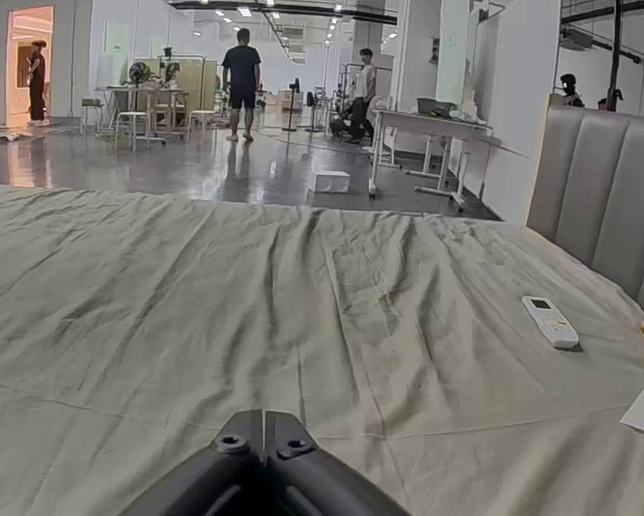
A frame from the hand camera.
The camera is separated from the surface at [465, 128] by 329 cm.
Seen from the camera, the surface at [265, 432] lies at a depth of 10 cm.
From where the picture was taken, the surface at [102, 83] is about 613 cm away.
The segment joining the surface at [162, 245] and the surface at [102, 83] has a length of 709 cm.
